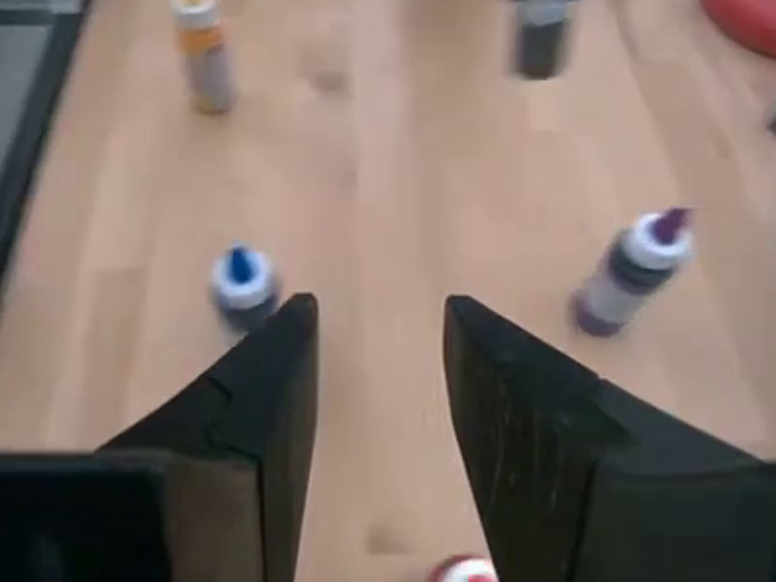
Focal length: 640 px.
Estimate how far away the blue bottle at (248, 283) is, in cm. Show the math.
Physical size ≈ 3.5 cm
Edges: (219, 309), (269, 265)
Size in pixels = sqrt((269 - 219)^2 + (309 - 265)^2) = 67 px
Distance = focal length * physical size / size in pixels = 640 * 3.5 / 67 = 33.4 cm
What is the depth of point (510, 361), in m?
0.079
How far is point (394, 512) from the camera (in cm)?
34.7
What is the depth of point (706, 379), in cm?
38.7
